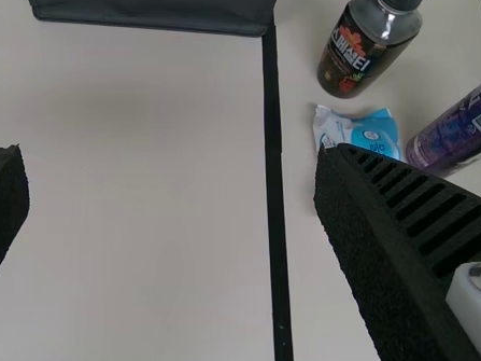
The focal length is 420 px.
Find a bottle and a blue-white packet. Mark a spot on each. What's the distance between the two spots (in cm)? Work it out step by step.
Bottle: at (379, 23), depth ~ 40.1 cm
Blue-white packet: at (371, 130), depth ~ 43.0 cm
Offset across the image ~ 10.3 cm
Depth offset = 43.0 - 40.1 = 2.9 cm
Total distance = sqrt(offset across the image**2 + depth offset**2) = sqrt(10.3**2 + 2.9**2) = 10.7 cm
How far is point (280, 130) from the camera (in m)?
0.48
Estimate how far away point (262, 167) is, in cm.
46.2
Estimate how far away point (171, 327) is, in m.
0.39
